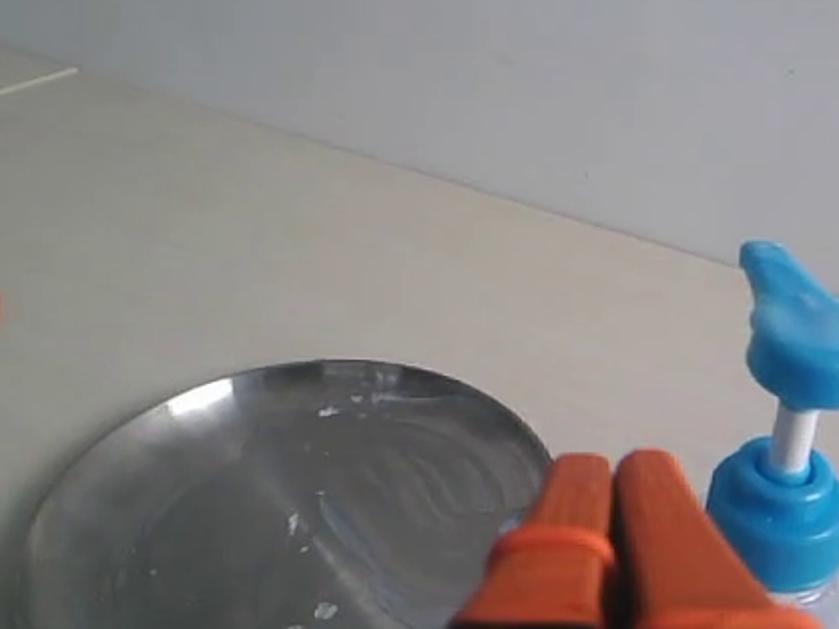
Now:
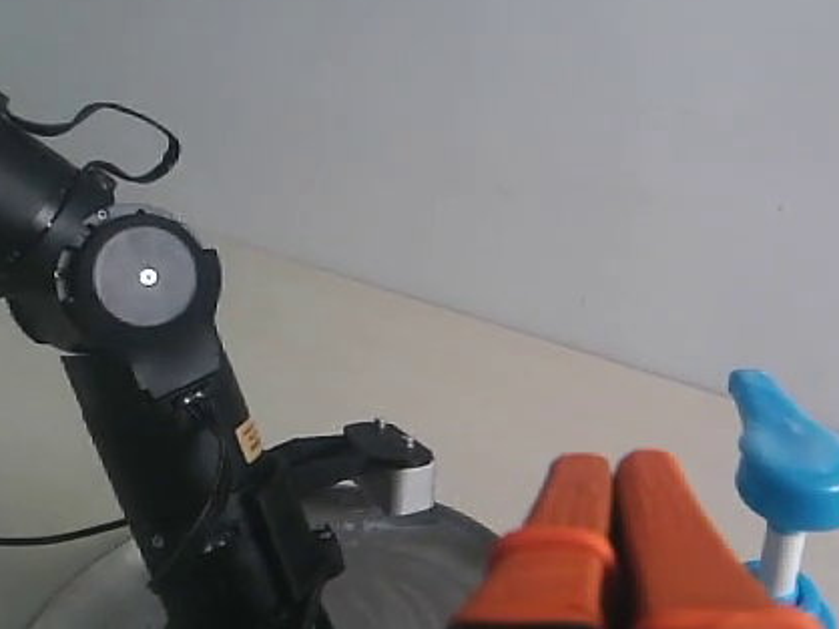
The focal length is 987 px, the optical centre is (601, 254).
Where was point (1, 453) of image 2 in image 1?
[6, 330]
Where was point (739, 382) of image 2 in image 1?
[751, 256]
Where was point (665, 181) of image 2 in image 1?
[675, 46]
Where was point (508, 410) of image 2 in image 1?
[517, 285]
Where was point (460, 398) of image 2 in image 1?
[468, 273]
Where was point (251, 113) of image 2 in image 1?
out of view
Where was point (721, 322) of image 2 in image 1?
[733, 193]
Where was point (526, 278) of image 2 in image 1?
[533, 150]
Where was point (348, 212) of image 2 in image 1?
[347, 83]
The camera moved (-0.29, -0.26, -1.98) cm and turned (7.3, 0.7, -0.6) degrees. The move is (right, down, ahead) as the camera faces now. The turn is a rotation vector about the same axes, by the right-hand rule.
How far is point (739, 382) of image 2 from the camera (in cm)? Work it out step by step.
Match in image 1: (751, 256)
Lens distortion: small
Without the rotation = (751, 256) rotated by (-7.3, -0.7, 0.6) degrees = (739, 384)
Disparity in y = 384 - 382 = 2 px, too small to triangulate
Depth by eye ≈ 27.8 cm
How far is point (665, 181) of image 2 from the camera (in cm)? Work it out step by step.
Match in image 1: (675, 46)
Lens distortion: small
Without the rotation = (675, 46) rotated by (-7.3, -0.7, 0.6) degrees = (663, 175)
Disparity in y = 175 - 181 = -6 px, too small to triangulate
Depth by eye ≈ 76.9 cm
